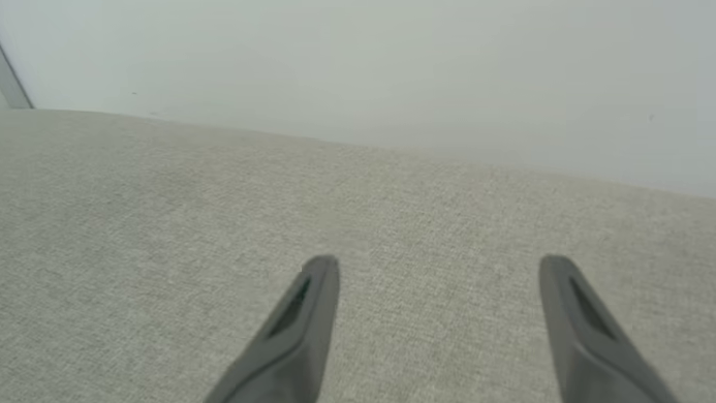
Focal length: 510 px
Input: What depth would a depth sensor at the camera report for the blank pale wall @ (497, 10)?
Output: 45.8 centimeters, roughly.
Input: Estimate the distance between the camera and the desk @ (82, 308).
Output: Maybe 23.9 centimeters.
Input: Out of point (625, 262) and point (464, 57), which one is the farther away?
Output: It would be point (464, 57).
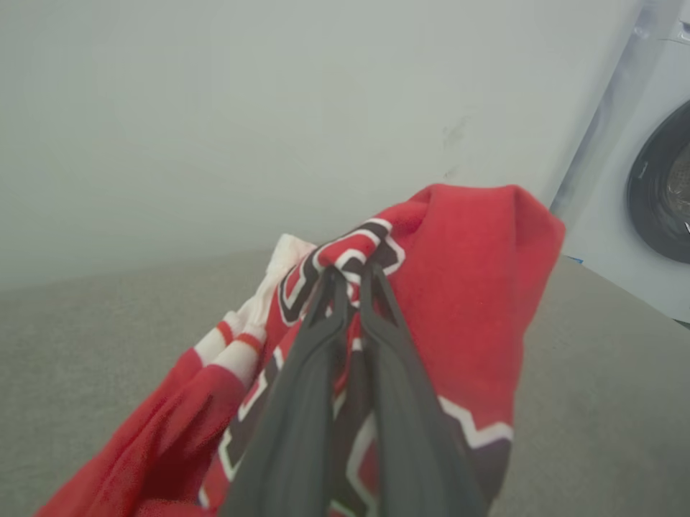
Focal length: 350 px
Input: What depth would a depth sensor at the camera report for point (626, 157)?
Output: 89.4 centimeters, roughly.
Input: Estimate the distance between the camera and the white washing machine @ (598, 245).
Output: Maybe 102.9 centimeters.
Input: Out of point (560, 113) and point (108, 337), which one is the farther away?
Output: It would be point (560, 113).
